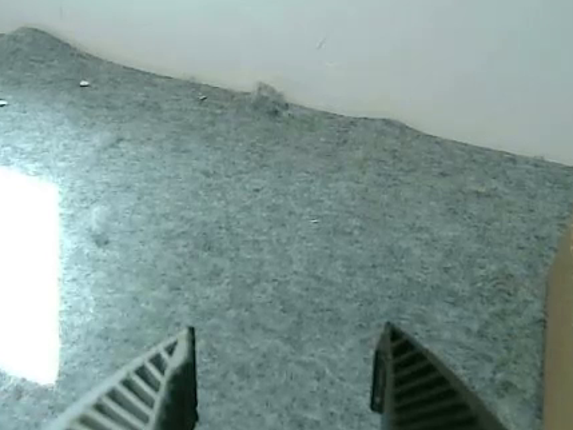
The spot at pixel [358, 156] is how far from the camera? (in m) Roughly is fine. Around 0.45 metres.
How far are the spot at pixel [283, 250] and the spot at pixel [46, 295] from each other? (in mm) Looks like 133 millimetres.
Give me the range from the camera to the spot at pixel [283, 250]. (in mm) Close to 351 millimetres.
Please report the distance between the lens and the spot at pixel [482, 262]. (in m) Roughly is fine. The depth is 0.36 metres.
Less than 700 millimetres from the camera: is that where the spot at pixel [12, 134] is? yes
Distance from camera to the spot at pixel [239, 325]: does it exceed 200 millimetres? yes
